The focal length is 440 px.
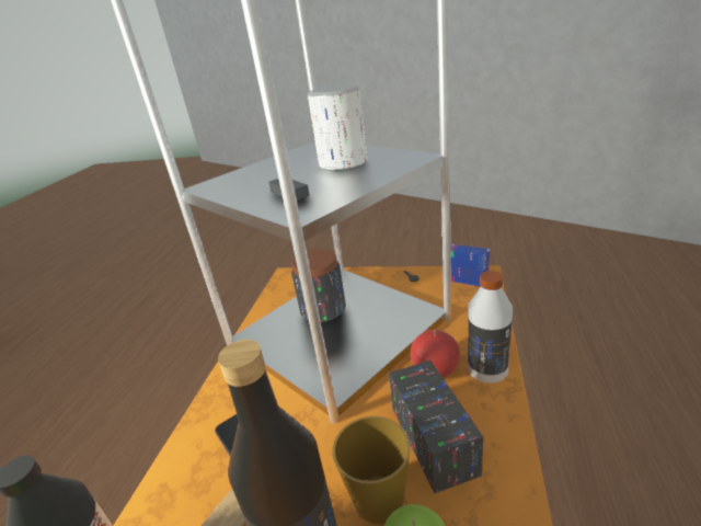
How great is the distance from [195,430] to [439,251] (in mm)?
2220

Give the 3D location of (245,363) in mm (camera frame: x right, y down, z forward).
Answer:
(-72, 69, 299)

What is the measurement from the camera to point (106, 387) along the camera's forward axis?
1.991 metres

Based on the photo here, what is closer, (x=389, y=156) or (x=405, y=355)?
(x=389, y=156)

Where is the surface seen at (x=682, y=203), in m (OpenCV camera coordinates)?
(1.798, -0.323, 2.368)

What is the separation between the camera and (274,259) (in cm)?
288.1

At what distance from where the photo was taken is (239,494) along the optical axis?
1.117 feet

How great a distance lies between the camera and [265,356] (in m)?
0.739

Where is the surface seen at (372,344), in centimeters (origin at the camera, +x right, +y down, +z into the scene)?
(3.8, 13.6, 73.2)

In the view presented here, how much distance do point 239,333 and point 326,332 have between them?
165mm

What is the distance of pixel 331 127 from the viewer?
607 millimetres

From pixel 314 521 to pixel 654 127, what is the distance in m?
2.689

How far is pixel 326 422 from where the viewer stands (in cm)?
62.5

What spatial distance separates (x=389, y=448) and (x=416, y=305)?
1.110 feet

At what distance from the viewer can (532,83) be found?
2.583 m

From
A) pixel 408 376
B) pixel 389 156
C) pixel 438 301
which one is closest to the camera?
pixel 408 376

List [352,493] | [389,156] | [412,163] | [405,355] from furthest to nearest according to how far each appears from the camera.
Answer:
[405,355], [389,156], [412,163], [352,493]

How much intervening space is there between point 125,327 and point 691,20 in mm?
3196

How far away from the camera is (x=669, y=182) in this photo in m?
2.364

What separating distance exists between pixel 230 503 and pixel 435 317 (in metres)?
0.434

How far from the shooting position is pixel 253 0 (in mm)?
369

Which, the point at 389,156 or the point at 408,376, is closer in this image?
the point at 408,376

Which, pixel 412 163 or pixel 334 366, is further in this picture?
pixel 334 366
